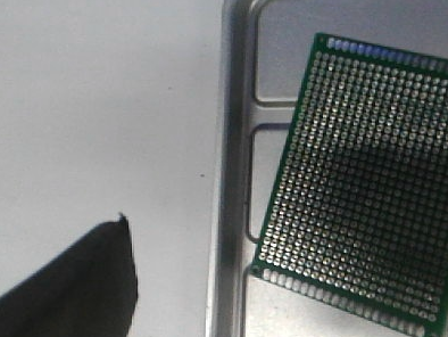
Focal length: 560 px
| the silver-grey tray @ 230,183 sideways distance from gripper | left 2.7 centimeters |
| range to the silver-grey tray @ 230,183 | 18.3 centimeters |
